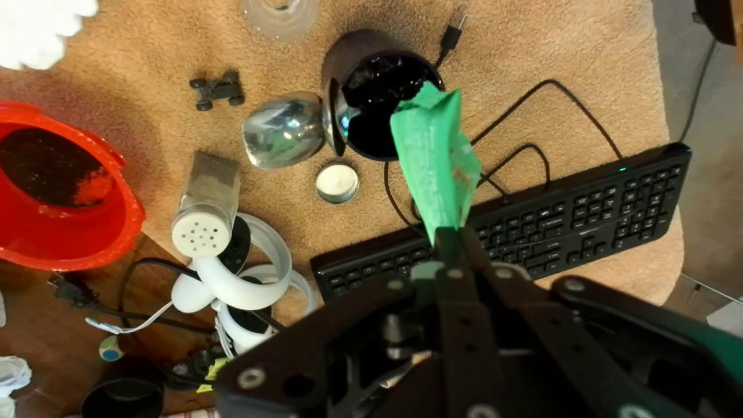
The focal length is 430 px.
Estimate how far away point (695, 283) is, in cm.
194.5
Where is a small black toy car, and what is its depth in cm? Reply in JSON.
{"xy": [223, 89], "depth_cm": 34.8}
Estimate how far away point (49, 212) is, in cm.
37.3
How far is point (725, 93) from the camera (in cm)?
144.5
